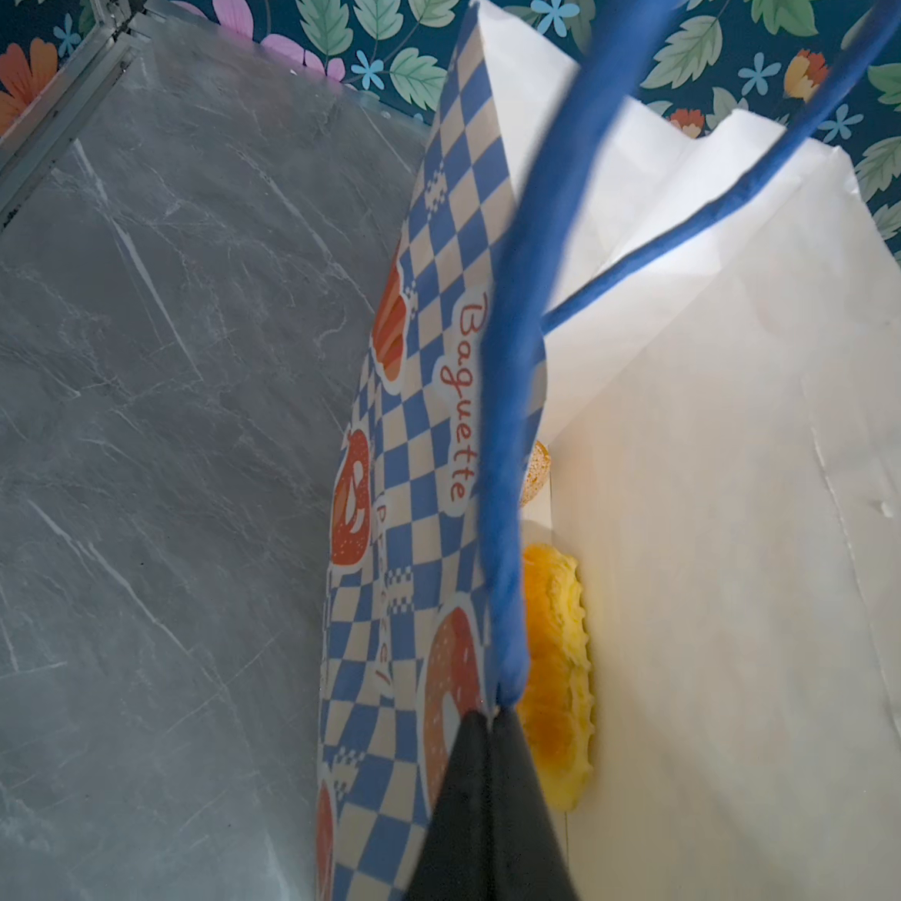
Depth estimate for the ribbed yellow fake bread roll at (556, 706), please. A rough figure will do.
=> about 27cm
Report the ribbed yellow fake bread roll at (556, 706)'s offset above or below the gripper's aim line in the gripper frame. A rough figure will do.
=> down 15cm
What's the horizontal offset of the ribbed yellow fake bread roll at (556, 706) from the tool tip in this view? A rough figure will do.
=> right 3cm
